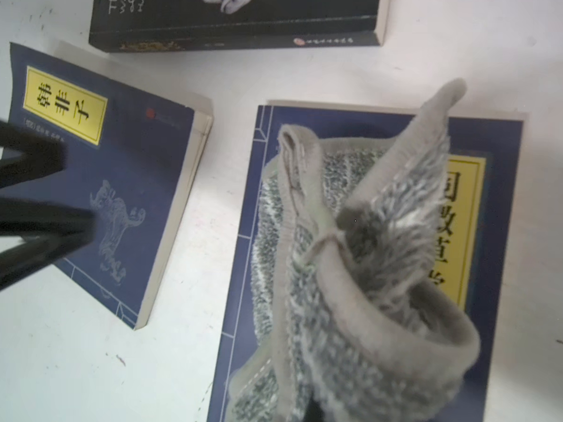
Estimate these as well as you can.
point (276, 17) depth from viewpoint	16.8 cm
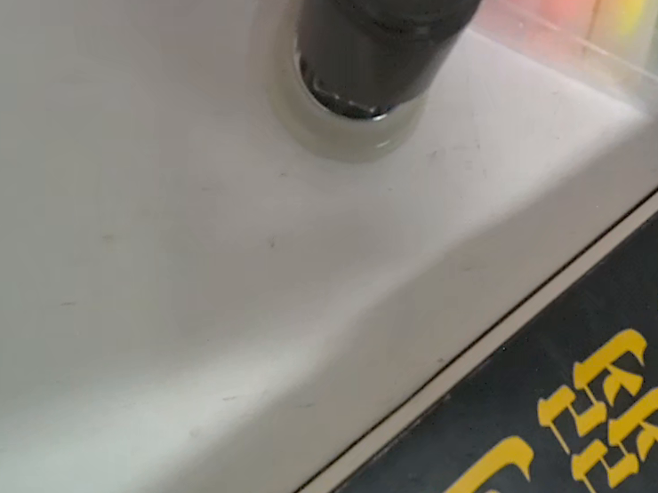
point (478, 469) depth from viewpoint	13.4 cm
